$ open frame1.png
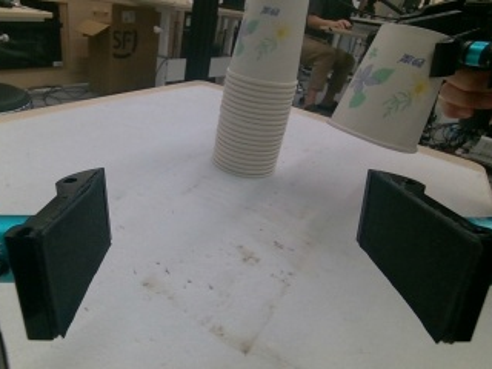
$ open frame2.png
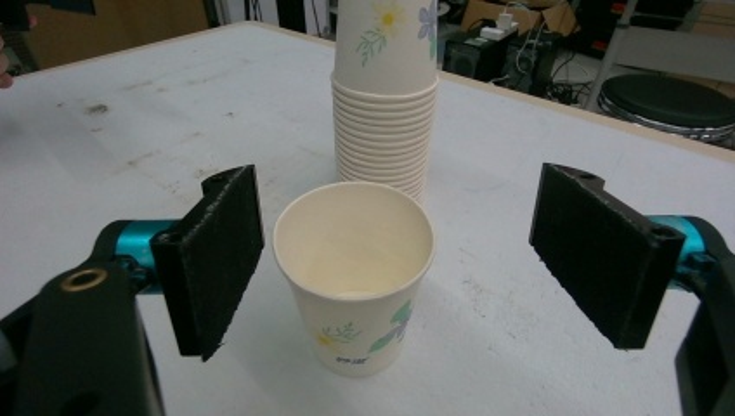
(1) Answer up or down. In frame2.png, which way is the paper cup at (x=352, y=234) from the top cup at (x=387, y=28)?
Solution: down
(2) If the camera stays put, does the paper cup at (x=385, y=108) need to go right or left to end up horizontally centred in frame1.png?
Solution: left
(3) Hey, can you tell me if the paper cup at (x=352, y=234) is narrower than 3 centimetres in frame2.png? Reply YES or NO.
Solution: NO
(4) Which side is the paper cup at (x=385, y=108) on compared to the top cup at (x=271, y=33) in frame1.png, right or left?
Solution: right
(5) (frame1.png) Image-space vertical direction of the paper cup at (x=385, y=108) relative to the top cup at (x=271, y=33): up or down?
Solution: down
